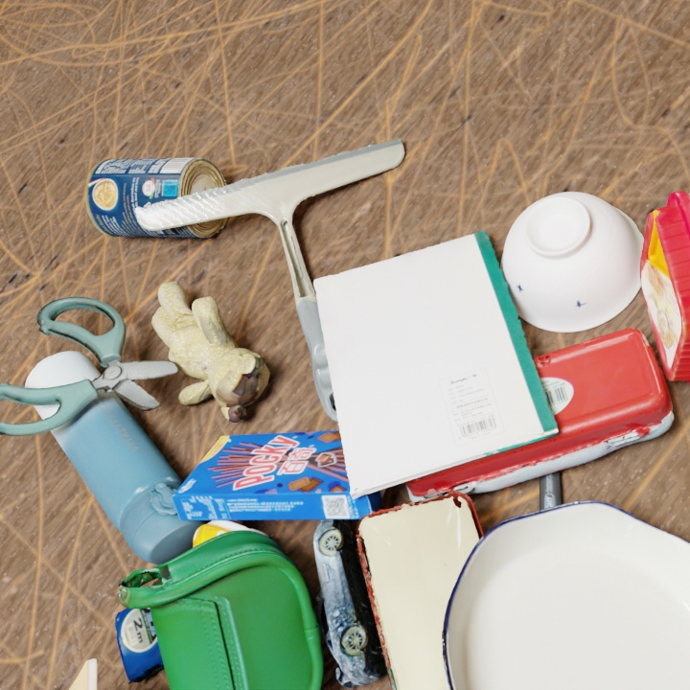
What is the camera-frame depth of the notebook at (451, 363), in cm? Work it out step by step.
Edges: (395, 256), (456, 466)
True span across the view ≈ 16.4 cm
Apparent span = √((456 − 395)² + (466 − 256)²) = 219 px
Focal length ≈ 880 px
Distance = focal length × true span / apparent span = 880 × 16.4 / 219 = 65.9 cm
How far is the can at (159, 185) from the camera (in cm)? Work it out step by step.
Edges: (87, 184), (226, 184)
True span across the view ≈ 13.1 cm
Apparent span = 226 − 87 = 139 px
Distance = focal length × true span / apparent span = 880 × 13.1 / 139 = 82.9 cm
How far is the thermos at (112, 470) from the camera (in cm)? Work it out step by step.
Edges: (45, 358), (182, 552)
True span across the view ≈ 20.0 cm
Apparent span = √((182 − 45)² + (552 − 358)²) = 237 px
Distance = focal length × true span / apparent span = 880 × 20.0 / 237 = 74.3 cm
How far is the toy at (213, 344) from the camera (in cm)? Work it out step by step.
Edges: (157, 296), (251, 411)
True span across the view ≈ 12.8 cm
Apparent span = √((251 − 157)² + (411 − 296)²) = 149 px
Distance = focal length × true span / apparent span = 880 × 12.8 / 149 = 75.6 cm
